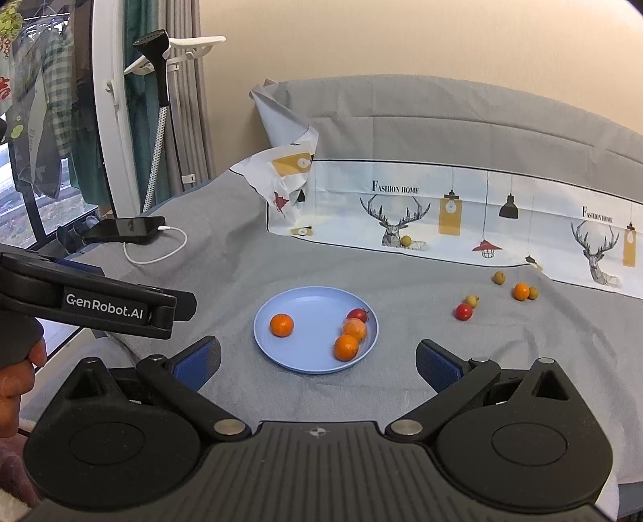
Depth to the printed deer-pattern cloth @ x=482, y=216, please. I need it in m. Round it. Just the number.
0.70
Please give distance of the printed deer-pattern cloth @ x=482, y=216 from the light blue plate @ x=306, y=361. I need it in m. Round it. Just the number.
0.59
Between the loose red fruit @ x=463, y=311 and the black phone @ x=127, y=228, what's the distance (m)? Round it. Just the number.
0.60
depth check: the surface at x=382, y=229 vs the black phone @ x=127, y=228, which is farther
surface at x=382, y=229
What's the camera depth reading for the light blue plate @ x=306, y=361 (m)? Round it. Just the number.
0.42
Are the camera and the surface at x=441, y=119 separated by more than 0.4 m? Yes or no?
yes
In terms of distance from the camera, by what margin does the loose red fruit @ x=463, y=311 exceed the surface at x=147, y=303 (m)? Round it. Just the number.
0.35
